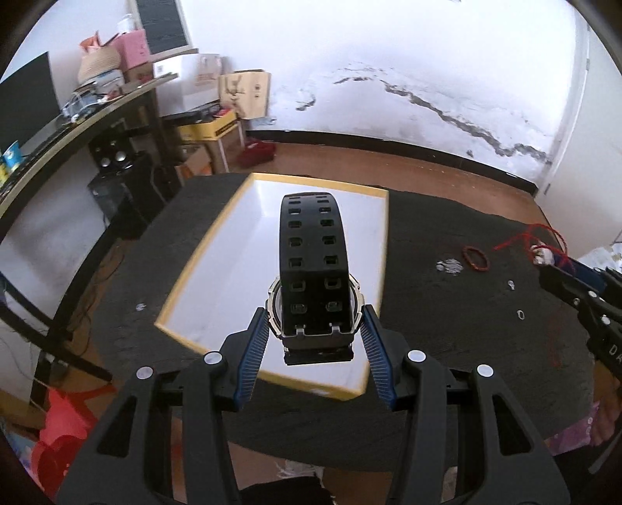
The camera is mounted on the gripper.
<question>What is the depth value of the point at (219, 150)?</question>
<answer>123.8 cm</answer>
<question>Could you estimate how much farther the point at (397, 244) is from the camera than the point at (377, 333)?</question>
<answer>34.7 cm</answer>
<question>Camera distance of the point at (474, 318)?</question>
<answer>33.5 cm</answer>
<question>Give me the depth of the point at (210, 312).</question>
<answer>35.2 cm</answer>
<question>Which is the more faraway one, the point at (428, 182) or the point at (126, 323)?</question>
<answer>the point at (428, 182)</answer>
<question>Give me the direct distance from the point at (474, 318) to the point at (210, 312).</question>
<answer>44.7 cm</answer>
